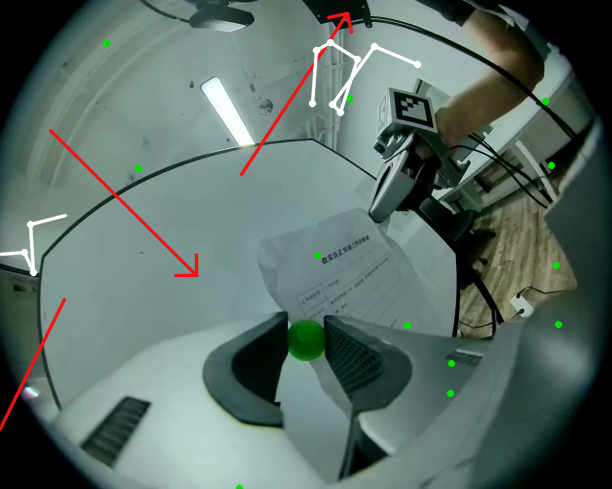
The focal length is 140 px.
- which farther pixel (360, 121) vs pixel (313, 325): pixel (360, 121)
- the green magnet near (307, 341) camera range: 0.099 m
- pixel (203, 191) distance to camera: 0.271 m
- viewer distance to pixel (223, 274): 0.195 m
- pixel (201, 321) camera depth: 0.153 m
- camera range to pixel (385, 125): 0.156 m
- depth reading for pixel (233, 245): 0.226 m
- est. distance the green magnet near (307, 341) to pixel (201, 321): 0.153 m
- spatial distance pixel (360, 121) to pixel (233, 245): 3.124 m
